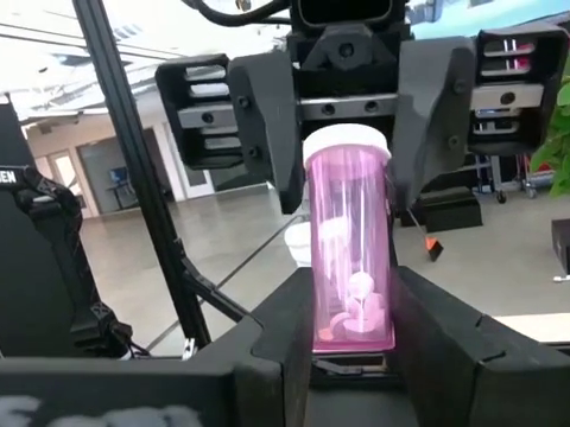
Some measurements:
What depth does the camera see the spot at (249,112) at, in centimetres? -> 18.6 centimetres
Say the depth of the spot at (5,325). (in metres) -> 2.007 metres
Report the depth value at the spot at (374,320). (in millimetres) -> 99 millimetres
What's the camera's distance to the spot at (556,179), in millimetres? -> 408 millimetres
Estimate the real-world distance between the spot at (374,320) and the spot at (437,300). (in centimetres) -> 2.5 centimetres
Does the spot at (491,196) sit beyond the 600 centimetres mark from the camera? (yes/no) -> No
